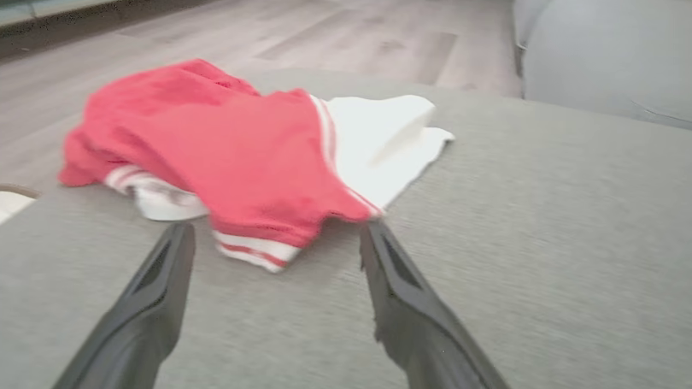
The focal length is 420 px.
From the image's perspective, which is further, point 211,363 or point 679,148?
point 679,148

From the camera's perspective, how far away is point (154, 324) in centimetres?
7.2

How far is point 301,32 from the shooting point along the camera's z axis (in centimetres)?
208.5

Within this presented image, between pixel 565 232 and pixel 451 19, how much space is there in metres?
2.636

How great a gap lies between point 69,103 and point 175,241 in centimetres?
137.9

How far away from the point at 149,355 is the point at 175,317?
1.0 cm

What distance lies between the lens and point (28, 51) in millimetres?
1512

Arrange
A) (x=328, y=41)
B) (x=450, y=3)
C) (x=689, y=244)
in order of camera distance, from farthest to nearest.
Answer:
(x=450, y=3)
(x=328, y=41)
(x=689, y=244)

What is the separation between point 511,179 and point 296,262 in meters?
0.158

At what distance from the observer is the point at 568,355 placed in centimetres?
18.5

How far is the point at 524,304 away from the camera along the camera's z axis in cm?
20.4

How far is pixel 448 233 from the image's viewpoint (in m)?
0.237

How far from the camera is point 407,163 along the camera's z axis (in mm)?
287

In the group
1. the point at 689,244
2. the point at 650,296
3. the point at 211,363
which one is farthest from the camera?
the point at 689,244

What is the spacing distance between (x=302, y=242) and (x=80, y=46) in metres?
1.899

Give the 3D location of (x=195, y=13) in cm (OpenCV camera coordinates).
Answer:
(-84.5, -102.7, 225.9)

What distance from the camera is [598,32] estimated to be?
0.930 metres

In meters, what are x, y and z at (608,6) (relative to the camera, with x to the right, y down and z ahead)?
(0.626, -0.453, 1.101)

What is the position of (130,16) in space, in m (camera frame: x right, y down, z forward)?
(-1.143, -0.956, 2.076)

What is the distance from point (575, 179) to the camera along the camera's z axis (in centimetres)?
29.5

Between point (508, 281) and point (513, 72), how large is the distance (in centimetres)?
179.6

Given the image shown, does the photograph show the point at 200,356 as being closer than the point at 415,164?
Yes

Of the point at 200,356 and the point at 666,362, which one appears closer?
the point at 200,356
